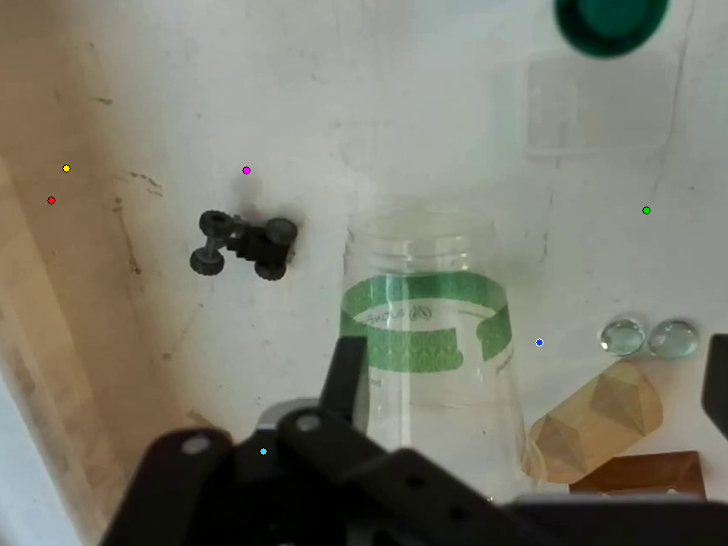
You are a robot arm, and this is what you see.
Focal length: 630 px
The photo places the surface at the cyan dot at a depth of 5 inches.
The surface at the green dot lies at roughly 9 inches from the camera.
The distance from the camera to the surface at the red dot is 11 inches.
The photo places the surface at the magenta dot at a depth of 10 inches.
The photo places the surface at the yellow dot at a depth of 11 inches.
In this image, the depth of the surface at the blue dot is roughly 11 inches.
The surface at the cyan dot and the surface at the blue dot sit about 7 inches from each other.
